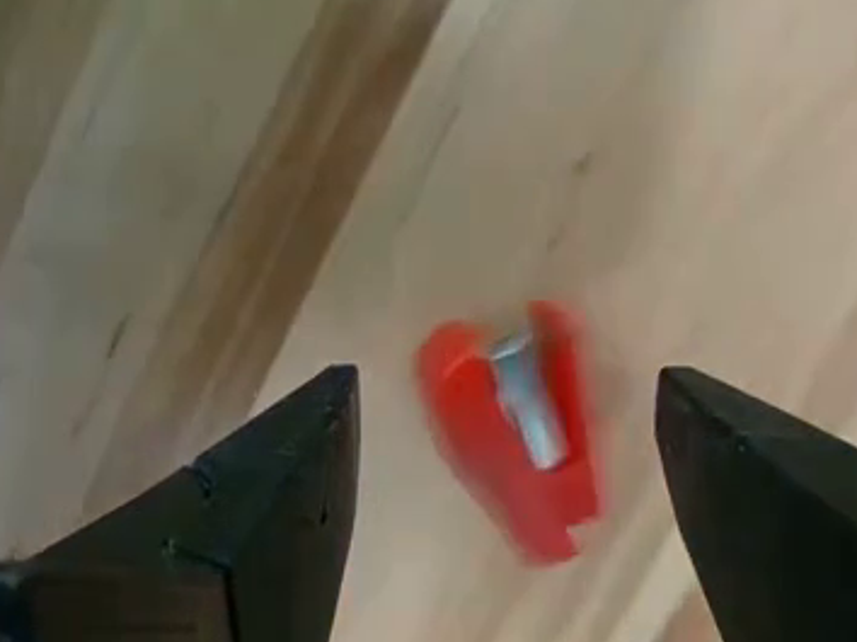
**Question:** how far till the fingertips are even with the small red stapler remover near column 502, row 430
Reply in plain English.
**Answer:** In the gripper's forward direction, the gap from the tips to the small red stapler remover near column 502, row 430 measures 0.8cm.

